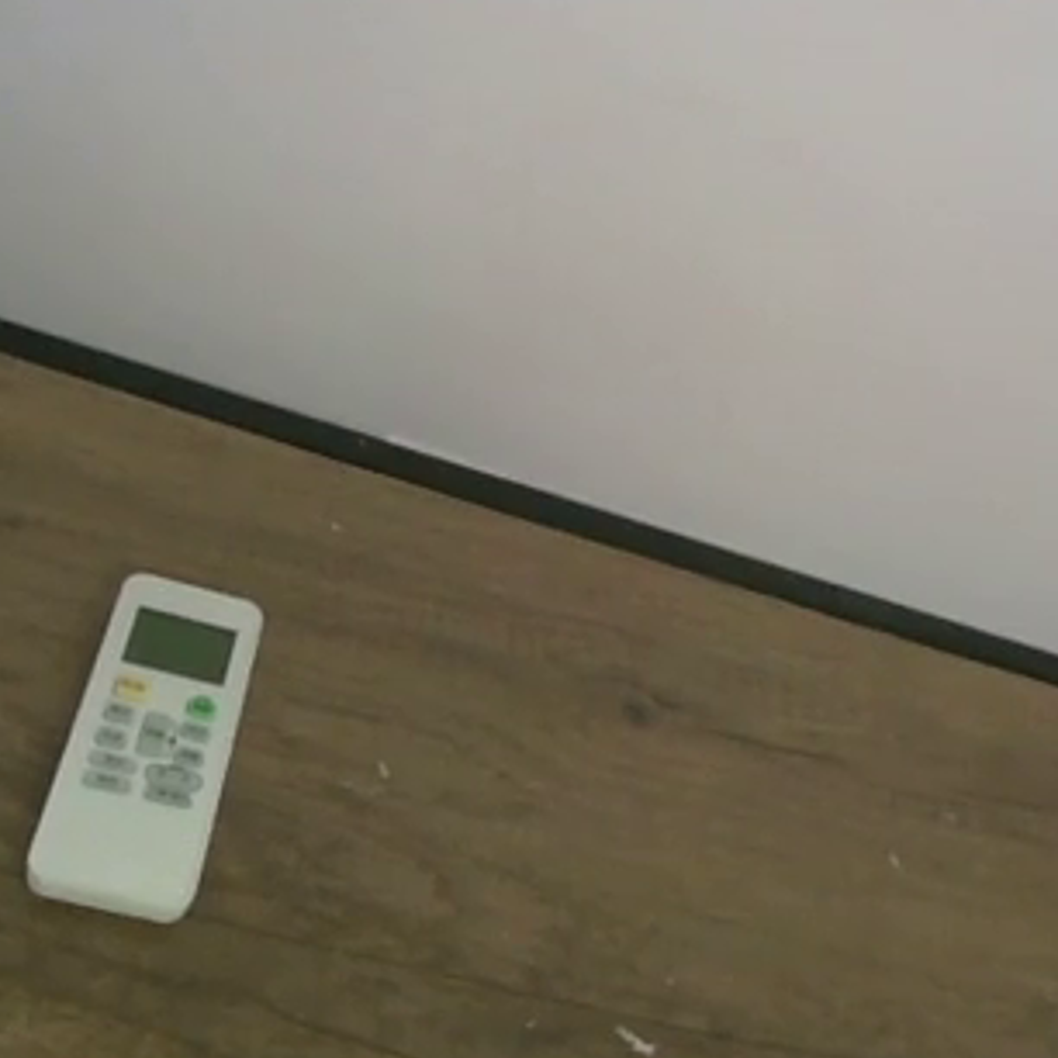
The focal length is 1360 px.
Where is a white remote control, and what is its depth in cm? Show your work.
Position in the image: (119, 845)
Opposite edges: (74, 730), (225, 768)
Apparent size = sqrt((225 - 74)^2 + (768 - 730)^2) = 156 px
True size: about 5.3 cm
Depth = focal length * true size / apparent size = 1360 * 5.3 / 156 = 46.2 cm
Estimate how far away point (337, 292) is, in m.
0.60
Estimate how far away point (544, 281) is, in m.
0.59
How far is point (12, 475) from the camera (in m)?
0.55
